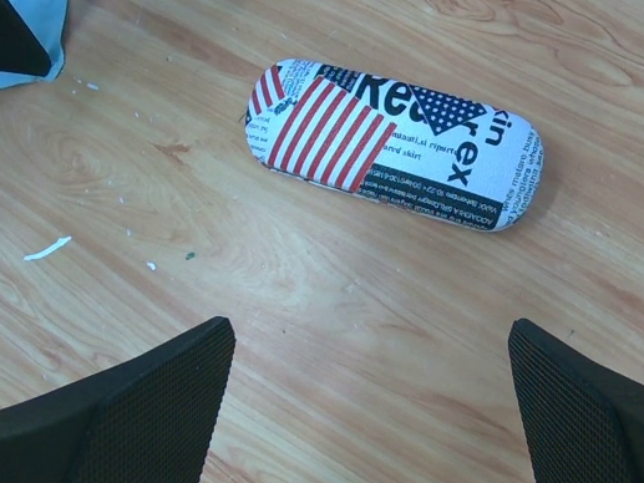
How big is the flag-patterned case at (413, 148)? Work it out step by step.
True size ≈ 15.7 cm
Opposite edges: (249, 102), (537, 183)
Size in the image = sqrt((537 - 249)^2 + (183 - 102)^2) = 299 px
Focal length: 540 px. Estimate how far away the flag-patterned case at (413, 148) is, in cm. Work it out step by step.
Distance from the camera = focal length * true size / size in the image = 540 * 15.7 / 299 = 28.4 cm
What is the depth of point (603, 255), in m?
0.280
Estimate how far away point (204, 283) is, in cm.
31.1
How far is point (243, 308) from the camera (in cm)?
30.6
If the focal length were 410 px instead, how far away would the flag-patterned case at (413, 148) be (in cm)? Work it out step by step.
Distance from the camera = focal length * true size / size in the image = 410 * 15.7 / 299 = 21.5 cm
